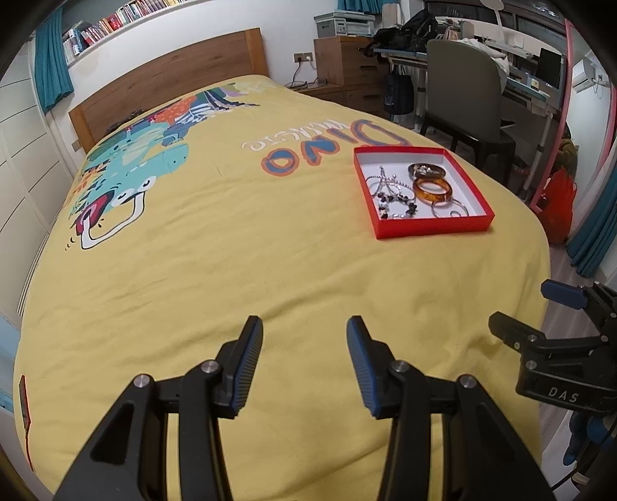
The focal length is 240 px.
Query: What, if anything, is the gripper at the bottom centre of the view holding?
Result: Nothing
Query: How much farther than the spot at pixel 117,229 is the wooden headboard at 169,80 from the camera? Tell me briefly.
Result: 69.4 cm more distance.
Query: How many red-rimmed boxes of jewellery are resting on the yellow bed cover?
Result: One
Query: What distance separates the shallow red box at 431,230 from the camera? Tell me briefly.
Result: Approximately 30.1 cm.
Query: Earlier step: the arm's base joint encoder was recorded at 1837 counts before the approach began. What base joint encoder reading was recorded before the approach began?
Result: 1837 counts
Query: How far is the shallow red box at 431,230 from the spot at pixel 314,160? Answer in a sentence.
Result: I'd say 27.8 cm.
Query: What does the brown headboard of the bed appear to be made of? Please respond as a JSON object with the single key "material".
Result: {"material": "wood"}
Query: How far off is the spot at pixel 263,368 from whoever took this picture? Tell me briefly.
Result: Around 22.5 cm.
